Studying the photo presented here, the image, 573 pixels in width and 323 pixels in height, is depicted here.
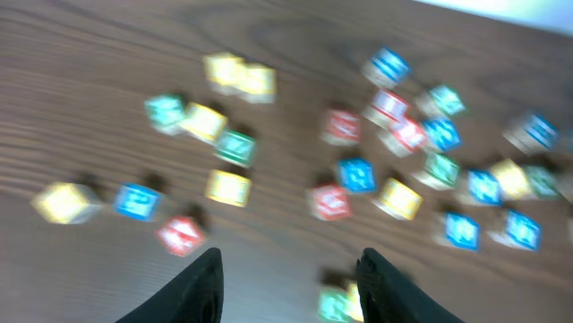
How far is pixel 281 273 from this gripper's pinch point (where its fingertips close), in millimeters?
242

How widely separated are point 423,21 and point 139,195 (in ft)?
1.37

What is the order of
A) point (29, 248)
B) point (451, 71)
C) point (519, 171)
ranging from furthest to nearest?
point (451, 71) > point (519, 171) > point (29, 248)

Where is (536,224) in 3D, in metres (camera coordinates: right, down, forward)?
(0.282, 0.071, 0.327)

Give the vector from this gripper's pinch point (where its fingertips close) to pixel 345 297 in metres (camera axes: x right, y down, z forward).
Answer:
(0.058, 0.103, 0.198)

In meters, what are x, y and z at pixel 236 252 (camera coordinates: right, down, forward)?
(-0.057, 0.099, 0.320)

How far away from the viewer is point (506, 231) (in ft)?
1.08

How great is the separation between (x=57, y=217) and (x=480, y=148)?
0.48 m

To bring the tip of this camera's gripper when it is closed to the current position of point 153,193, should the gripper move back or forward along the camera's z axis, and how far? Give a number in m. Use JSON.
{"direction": "forward", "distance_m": 0.198}

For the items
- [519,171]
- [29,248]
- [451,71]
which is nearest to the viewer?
[29,248]

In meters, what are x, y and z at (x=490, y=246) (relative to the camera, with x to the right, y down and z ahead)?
(0.245, 0.102, 0.349)

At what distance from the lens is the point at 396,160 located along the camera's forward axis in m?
0.36

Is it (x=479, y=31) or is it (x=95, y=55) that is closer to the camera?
(x=95, y=55)

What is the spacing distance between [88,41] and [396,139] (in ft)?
1.26

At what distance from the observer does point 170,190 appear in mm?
324

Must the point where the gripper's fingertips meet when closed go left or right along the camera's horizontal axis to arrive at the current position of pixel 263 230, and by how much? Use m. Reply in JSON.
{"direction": "left", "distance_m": 0.027}

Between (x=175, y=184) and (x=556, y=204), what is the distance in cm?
47.1

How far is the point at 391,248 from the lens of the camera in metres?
0.34

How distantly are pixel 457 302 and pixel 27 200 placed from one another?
49.2cm

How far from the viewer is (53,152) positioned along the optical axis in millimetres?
319

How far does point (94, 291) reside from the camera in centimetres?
30.0

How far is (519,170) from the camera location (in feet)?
1.10

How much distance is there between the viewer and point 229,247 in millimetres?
320

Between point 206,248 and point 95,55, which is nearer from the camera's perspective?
point 206,248

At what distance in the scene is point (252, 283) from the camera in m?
0.32

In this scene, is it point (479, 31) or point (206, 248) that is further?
point (479, 31)

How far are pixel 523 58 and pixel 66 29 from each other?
1.958 feet
